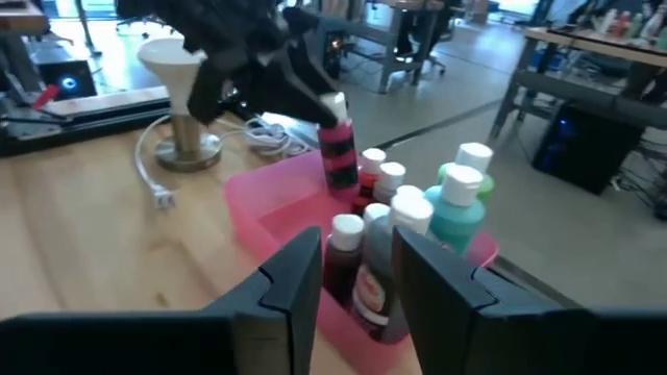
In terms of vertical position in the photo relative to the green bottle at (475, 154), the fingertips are further down.
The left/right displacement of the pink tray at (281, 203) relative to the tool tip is 8 centimetres left.
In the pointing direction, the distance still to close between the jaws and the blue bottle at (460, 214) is 14 centimetres.
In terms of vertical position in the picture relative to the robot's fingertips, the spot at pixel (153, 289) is further down.
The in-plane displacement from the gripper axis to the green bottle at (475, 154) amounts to 11 centimetres right and 2 centimetres down.
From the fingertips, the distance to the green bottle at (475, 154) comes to 22 centimetres.
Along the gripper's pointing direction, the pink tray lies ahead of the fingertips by 32 centimetres.
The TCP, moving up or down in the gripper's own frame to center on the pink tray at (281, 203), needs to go 13 centimetres down.
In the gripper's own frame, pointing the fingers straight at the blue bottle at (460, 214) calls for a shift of 9 centimetres right and 6 centimetres down.
